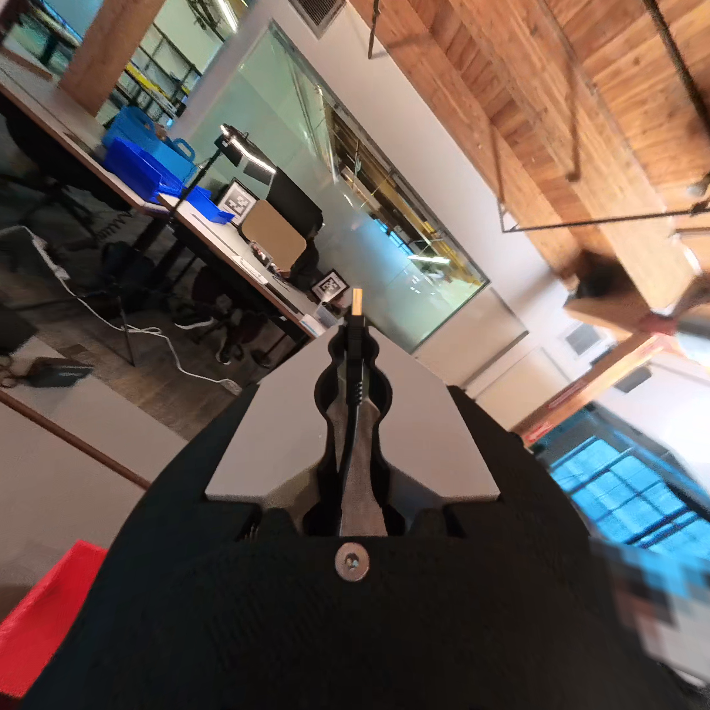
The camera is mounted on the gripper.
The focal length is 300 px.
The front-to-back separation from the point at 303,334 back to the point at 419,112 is 1.41 m.
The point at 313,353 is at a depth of 0.11 m.
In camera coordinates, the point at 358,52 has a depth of 3.10 m.
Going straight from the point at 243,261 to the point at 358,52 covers 2.97 m.
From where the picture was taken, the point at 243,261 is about 1.81 m away.
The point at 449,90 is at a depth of 3.16 m.
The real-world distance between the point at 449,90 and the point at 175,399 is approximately 3.96 m.
